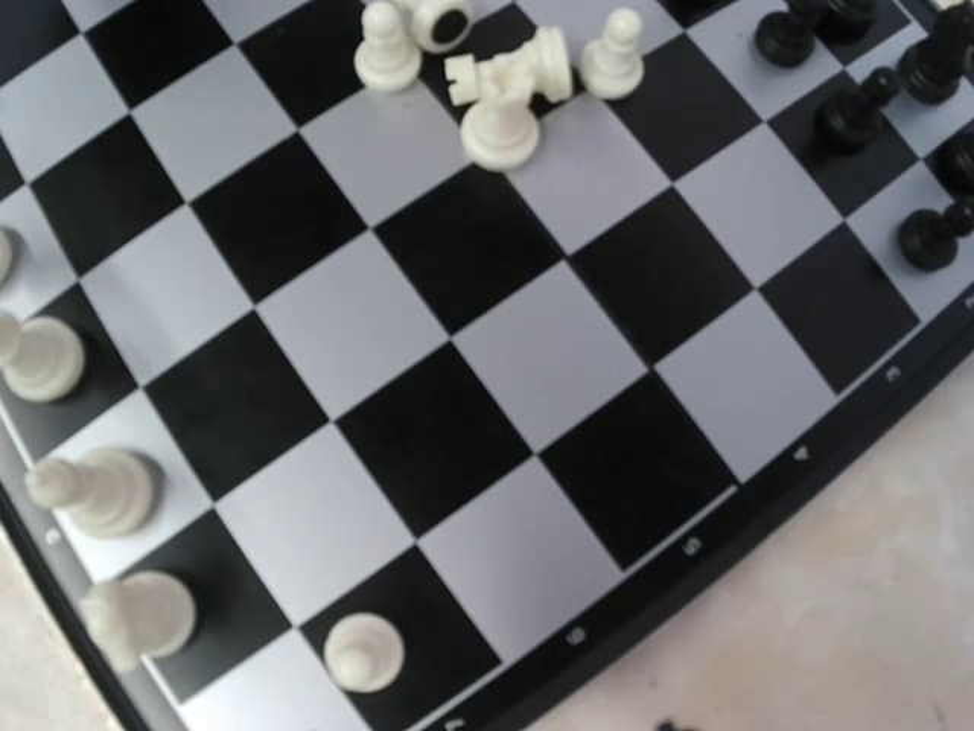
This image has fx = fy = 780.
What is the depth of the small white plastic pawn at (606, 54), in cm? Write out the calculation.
Physical span ≈ 1.3 cm
Opposite edges: (583, 55), (639, 53)
Span in pixels = √((639 - 583)² + (55 - 53)²) = 56 px
Distance from the camera = focal length × physical span / span in pixels = 780 × 1.3 / 56 = 18.1 cm
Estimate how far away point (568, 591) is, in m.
0.16
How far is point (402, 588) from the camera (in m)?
0.16
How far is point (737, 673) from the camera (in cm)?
17.3
